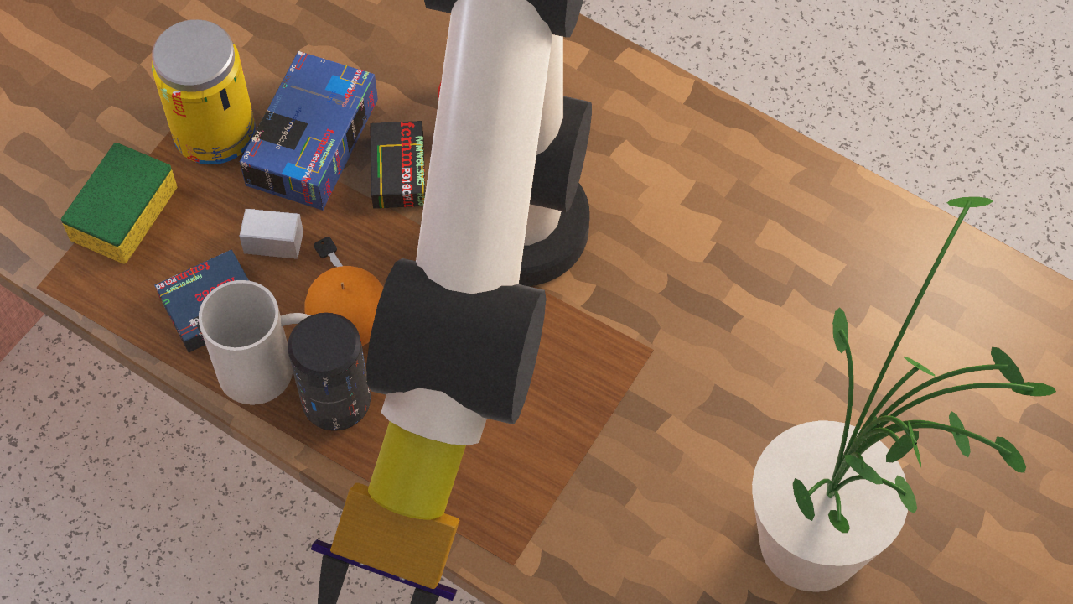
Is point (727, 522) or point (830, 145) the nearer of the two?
point (727, 522)

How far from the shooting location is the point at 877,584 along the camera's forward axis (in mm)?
1645

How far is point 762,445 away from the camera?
1711mm

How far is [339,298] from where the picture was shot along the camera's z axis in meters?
1.70

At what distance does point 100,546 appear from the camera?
2377 millimetres

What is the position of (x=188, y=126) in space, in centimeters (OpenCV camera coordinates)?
(-34.7, -17.5, 179.5)

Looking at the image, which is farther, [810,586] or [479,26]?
[810,586]

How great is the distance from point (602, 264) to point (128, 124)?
52.0 cm

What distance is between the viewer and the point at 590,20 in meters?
1.95

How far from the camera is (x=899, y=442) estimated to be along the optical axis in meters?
1.36

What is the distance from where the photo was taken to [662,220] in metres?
1.83

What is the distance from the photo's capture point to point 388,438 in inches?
54.79

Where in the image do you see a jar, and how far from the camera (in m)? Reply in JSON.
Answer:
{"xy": [203, 91], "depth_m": 1.750}

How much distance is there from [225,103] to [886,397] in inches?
28.71

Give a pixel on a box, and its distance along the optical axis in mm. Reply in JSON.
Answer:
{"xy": [309, 130], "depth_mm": 1825}

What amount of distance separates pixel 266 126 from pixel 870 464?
0.70 meters

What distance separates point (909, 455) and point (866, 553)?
20.2 centimetres

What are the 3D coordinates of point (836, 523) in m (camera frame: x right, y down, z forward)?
(0.247, 0.183, 1.485)

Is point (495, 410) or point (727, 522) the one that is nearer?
point (495, 410)
